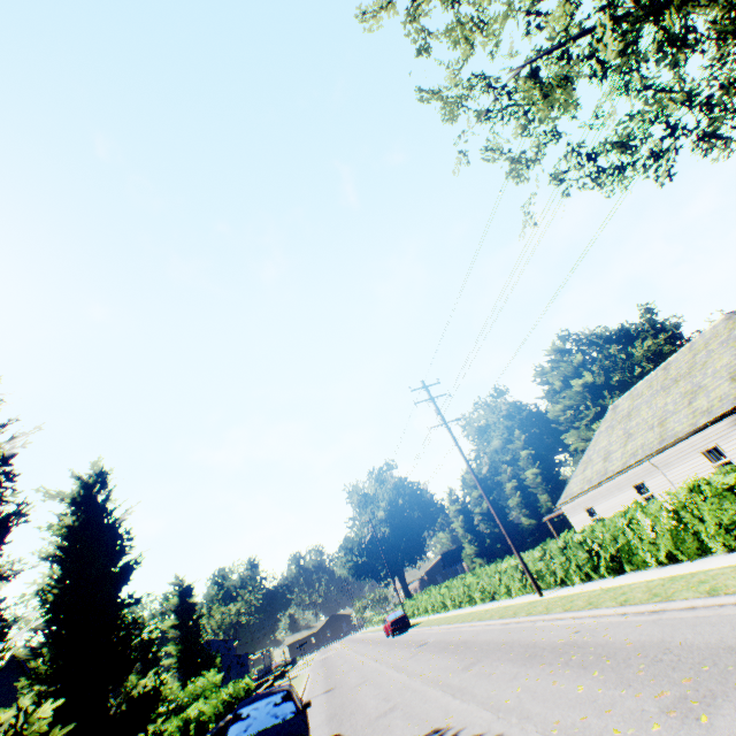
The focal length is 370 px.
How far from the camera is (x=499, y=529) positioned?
1943 inches

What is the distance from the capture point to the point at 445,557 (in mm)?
60188

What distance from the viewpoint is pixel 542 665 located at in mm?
7980

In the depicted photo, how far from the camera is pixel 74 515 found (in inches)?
501

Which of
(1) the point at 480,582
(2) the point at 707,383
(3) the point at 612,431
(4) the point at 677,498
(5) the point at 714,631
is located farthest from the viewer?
(3) the point at 612,431

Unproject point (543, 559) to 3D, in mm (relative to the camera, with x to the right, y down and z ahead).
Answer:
(7960, 8691, 16703)

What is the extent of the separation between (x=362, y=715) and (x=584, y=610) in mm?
7138

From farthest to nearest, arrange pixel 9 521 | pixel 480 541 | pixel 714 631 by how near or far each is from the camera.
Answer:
pixel 480 541 → pixel 9 521 → pixel 714 631

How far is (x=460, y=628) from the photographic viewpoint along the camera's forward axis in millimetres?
18828

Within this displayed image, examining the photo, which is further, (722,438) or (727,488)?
(722,438)

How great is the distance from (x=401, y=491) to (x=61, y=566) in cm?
6471

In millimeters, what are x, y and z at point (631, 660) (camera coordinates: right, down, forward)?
(4471, 4958, 6234)

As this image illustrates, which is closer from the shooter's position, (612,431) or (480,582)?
(480,582)

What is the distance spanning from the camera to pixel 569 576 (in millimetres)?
15094

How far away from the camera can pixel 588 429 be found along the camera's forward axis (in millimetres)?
52688

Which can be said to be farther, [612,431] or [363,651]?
[363,651]

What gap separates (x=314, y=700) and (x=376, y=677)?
429cm

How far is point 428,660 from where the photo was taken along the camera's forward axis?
565 inches

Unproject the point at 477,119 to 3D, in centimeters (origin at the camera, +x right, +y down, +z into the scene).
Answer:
(512, -1160, 1714)

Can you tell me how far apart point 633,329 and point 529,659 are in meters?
88.0

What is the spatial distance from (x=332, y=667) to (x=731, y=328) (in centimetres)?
3571

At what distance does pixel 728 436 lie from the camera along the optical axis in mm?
16875

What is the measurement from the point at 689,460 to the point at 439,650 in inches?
609
